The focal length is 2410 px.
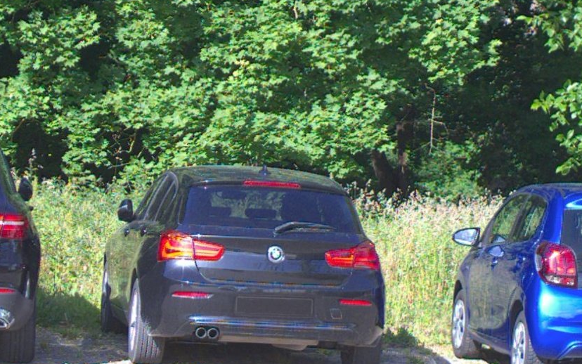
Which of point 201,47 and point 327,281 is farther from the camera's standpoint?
point 201,47

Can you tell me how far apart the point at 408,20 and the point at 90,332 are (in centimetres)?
1108

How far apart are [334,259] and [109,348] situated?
223 centimetres

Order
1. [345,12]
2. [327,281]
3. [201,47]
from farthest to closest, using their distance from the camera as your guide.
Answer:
[201,47] → [345,12] → [327,281]

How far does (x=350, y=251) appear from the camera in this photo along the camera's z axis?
1630 cm

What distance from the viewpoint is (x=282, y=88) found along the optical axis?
1162 inches

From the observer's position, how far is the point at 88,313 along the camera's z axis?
65.8ft

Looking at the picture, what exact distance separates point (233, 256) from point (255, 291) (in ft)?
1.12

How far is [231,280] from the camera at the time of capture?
16304 millimetres

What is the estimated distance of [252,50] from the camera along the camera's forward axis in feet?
95.8

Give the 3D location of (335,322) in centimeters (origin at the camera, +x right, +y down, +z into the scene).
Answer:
(30, 95, 1634)

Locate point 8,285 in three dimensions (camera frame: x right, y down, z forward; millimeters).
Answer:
(-1867, 680, 15825)

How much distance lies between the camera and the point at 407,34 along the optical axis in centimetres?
2900

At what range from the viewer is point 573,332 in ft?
54.4

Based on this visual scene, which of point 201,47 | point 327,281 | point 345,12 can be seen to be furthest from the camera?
point 201,47

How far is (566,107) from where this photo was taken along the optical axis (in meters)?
35.7

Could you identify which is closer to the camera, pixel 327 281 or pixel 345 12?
pixel 327 281

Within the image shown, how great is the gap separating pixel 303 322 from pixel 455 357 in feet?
9.98

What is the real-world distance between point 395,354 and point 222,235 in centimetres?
158

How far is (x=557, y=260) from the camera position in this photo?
16689 millimetres

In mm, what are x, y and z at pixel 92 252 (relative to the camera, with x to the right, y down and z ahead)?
(-1781, 626, 21533)

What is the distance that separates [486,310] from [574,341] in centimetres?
273
